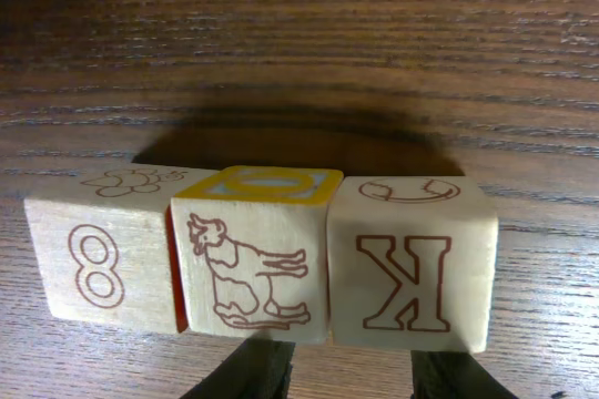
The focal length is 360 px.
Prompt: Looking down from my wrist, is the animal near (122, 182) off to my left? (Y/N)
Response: Y.

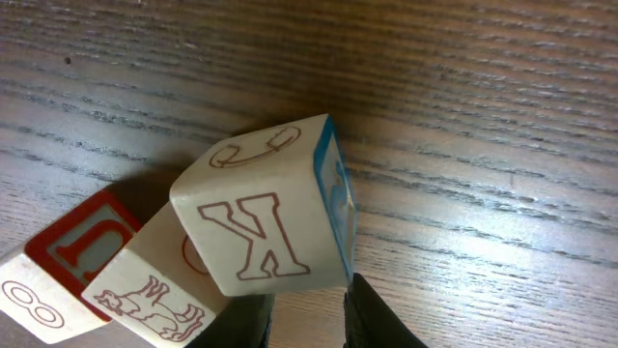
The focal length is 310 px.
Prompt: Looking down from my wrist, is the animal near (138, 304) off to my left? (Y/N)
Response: Y.

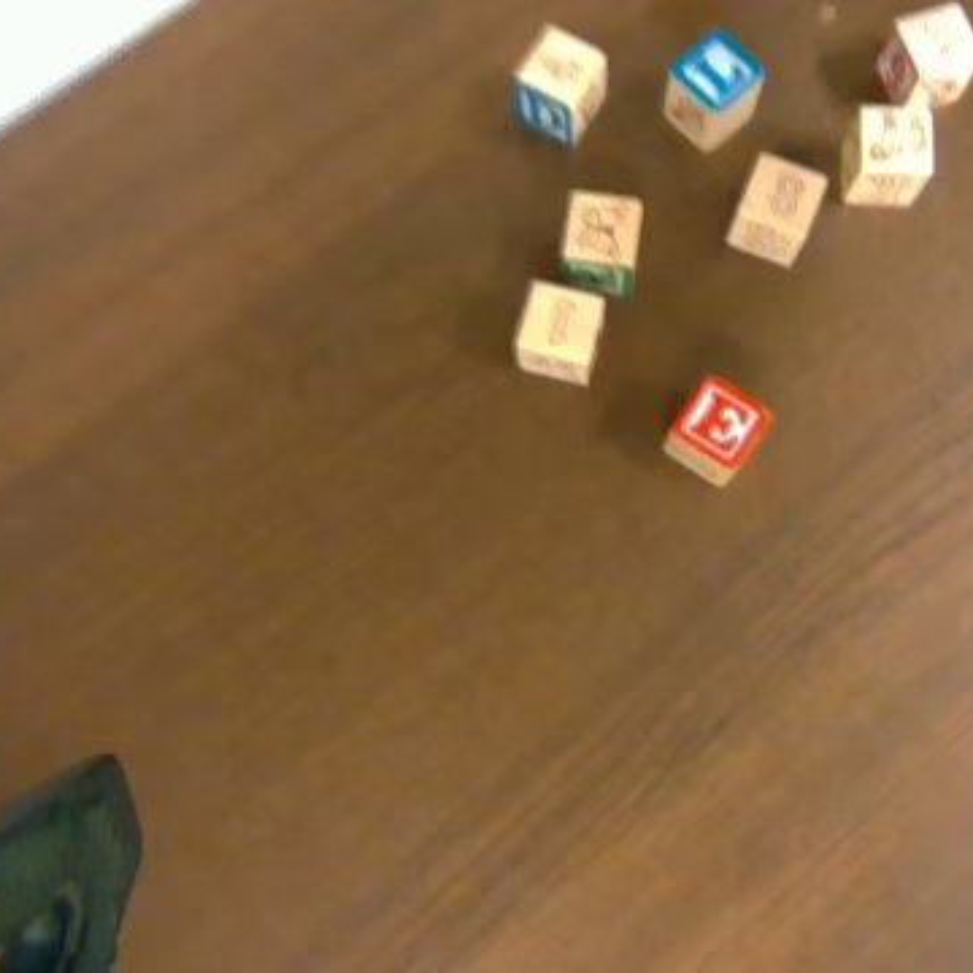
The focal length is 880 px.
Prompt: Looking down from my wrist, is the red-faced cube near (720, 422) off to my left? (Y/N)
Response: N.

